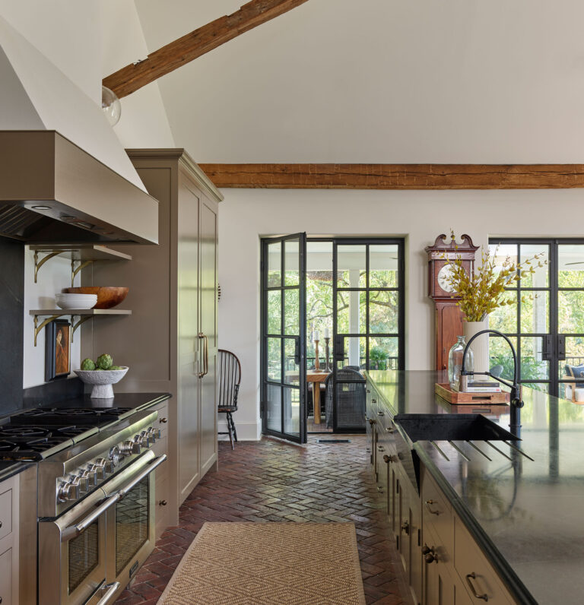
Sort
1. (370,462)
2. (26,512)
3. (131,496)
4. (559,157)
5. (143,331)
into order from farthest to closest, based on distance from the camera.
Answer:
(559,157)
(370,462)
(143,331)
(131,496)
(26,512)

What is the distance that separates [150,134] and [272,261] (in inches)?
70.9

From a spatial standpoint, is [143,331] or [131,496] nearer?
[131,496]

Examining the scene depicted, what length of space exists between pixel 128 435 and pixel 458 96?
430 cm

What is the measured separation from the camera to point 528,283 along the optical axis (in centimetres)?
594

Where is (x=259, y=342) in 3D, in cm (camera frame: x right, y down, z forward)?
(-36, 44, 591)

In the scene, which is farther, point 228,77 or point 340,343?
point 340,343

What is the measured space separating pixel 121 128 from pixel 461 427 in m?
3.42

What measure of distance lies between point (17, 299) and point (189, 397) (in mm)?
1355

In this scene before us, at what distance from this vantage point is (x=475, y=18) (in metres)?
4.52

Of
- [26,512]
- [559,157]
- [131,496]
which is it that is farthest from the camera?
[559,157]

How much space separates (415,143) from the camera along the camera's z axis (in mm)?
5484

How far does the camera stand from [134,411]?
2.83m

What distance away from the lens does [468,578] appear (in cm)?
123

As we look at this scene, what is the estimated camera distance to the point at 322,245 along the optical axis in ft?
19.8

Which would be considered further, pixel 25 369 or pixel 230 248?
pixel 230 248

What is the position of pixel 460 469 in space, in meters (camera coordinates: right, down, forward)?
(0.49, 0.49, 1.58)

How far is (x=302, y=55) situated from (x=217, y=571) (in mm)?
4174

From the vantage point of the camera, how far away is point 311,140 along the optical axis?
544 centimetres

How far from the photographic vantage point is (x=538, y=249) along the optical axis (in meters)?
5.95

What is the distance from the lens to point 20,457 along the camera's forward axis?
184 centimetres

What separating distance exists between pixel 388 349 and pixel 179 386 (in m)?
3.11

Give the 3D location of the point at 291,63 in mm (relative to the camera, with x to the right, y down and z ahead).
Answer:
(-3, -2168, 4875)
